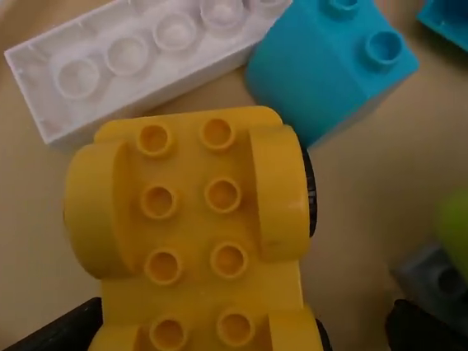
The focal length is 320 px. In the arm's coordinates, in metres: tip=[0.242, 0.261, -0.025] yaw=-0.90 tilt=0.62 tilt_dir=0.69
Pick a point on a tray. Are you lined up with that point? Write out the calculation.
Tray: pixel (362, 198)
Going straight down, the gripper lands at: (247, 317)
Gap right in the picture: about 0.038 m
Gap up in the picture: about 0.036 m
Picture right, in the arm's axes = (cos(yaw), sin(yaw)) = (cos(-0.90), sin(-0.90)) = (0.622, -0.783)
Picture up, in the arm's axes = (-sin(yaw), cos(yaw)) = (0.783, 0.622)
Move = gap right * picture right + gap up * picture up = 0.038 * (0.622, -0.783) + 0.036 * (0.783, 0.622) = (0.052, -0.007) m
Target = tip + move = (0.242, 0.261) + (0.052, -0.007) = (0.294, 0.254) m
Length of the move = sqrt(0.052^2 + (-0.007)^2) = 0.052 m
Lined up (within 0.02 m)? 0.052 >= 0.02, so no
